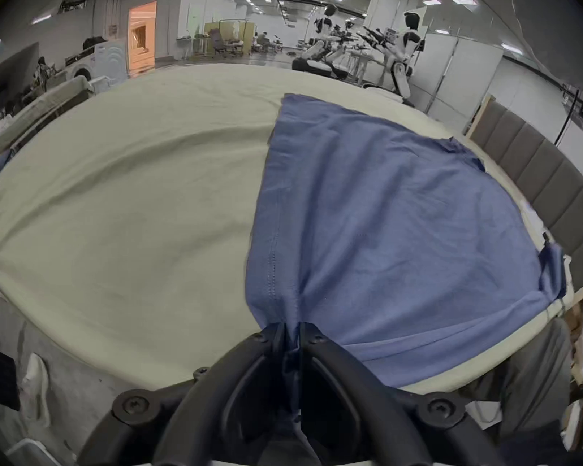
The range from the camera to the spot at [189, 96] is 33.4 centimetres.
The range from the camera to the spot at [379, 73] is 351.5 centimetres.
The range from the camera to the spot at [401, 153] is 29.8 centimetres.
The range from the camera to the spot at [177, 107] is 28.6 centimetres.
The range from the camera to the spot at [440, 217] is 21.8 centimetres.
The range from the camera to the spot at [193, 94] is 34.6 centimetres.
